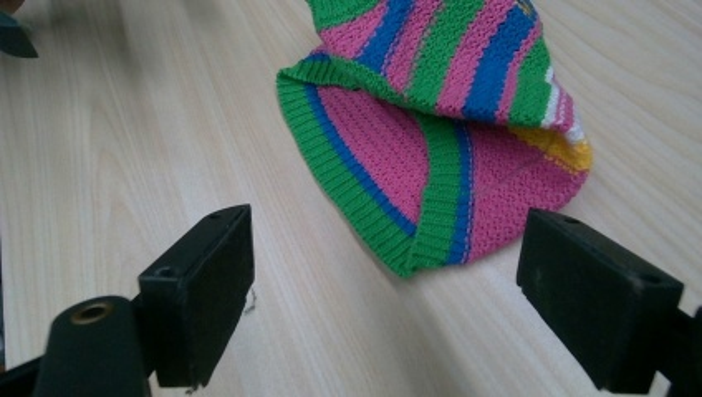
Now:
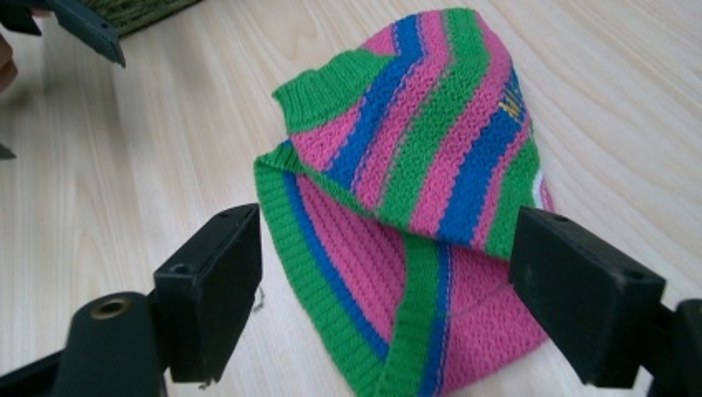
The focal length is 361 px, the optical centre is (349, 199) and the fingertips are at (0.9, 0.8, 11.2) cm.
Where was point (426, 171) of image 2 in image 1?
[449, 62]
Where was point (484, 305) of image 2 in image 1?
[505, 182]
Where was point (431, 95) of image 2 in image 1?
out of view
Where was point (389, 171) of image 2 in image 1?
[415, 60]
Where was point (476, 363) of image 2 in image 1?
[500, 228]
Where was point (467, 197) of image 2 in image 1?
[488, 82]
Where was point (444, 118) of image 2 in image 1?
[465, 13]
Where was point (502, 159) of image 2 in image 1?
[517, 54]
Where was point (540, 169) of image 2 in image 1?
[551, 65]
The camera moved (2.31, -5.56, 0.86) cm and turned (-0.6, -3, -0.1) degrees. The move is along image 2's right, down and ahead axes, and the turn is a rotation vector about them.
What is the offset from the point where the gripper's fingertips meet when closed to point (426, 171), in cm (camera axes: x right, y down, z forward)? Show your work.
In image 1: (449, 62)
Lens distortion: small
Corrected for the turn = (449, 62) rotated by (0.6, 3, 0.1) degrees = (470, 56)
Parallax in y = 56 − 171 = -115 px
Pixels from centre = 56 − 199 = -143 px
Depth = (focal length × move down − pixels from centre × move ahead) ÷ parallax = (361 × (-5.56) − (-143) × 0.86) ÷ (-115) = (-2007.16 − (-122.98)) ÷ (-115) = -1884.18 ÷ (-115) = 16.4 cm
Right of the camera = (x − centre x) × depth ÷ focal length = (426 − 349) × 16.4 ÷ 361 = 3.5 cm
Down from the camera = (y − centre y) × depth ÷ focal length = (171 − 199) × 16.4 ÷ 361 = -1.3 cm
Offset = (right, down, depth) − fingertips = (3.5, -1.3, 16.4) − (0.9, 0.8, 11.2) = (2.6, -2.1, 5.2) cm
If I closed now, would that point be between the fingertips? no
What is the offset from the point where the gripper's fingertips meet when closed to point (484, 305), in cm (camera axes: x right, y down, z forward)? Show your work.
In image 1: (505, 182)
Lens distortion: small
Corrected for the turn = (505, 182) rotated by (0.6, 3, 0.1) degrees = (528, 178)
Parallax in y = 178 − 305 = -127 px
Pixels from centre = 178 − 199 = -21 px
Depth = (focal length × move down − pixels from centre × move ahead) ÷ parallax = (361 × (-5.56) − (-21) × 0.86) ÷ (-127) = (-2007.16 − (-18.06)) ÷ (-127) = -1989.1 ÷ (-127) = 15.7 cm
Right of the camera = (x − centre x) × depth ÷ focal length = (484 − 349) × 15.7 ÷ 361 = 5.9 cm
Down from the camera = (y − centre y) × depth ÷ focal length = (305 − 199) × 15.7 ÷ 361 = 4.6 cm
Offset = (right, down, depth) − fingertips = (5.9, 4.6, 15.7) − (0.9, 0.8, 11.2) = (5.0, 3.8, 4.5) cm
If I closed now, would that point be between the fingertips? no
